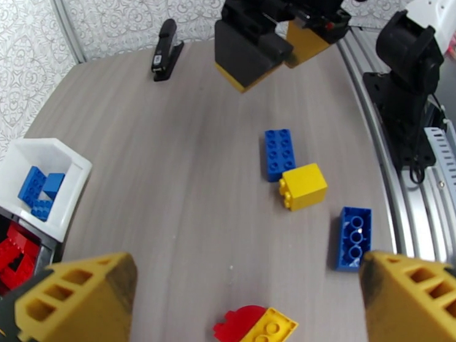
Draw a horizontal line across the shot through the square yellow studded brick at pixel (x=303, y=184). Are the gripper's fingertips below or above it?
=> In the shot, the gripper's fingertips are below the square yellow studded brick at pixel (x=303, y=184).
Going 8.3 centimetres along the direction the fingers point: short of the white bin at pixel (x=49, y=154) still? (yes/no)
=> yes
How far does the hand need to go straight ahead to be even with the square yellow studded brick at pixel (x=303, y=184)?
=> Roughly 14.7 centimetres ahead of the tips.
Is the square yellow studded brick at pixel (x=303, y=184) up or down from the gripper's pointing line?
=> It's down in the gripper's frame.
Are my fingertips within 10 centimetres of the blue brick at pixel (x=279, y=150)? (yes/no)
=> no
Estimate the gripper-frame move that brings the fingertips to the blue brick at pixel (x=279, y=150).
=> It's 4.0 centimetres right, 5.5 centimetres down and 20.2 centimetres forward.
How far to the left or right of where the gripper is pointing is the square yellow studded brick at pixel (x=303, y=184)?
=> Close to 5.8 centimetres right.
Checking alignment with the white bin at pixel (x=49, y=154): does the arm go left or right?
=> For the white bin at pixel (x=49, y=154), it's left.
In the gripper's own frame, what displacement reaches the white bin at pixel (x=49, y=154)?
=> The hand-frame displacement from the fingertips to the white bin at pixel (x=49, y=154) is 28.5 centimetres left, 5.7 centimetres down and 19.3 centimetres forward.
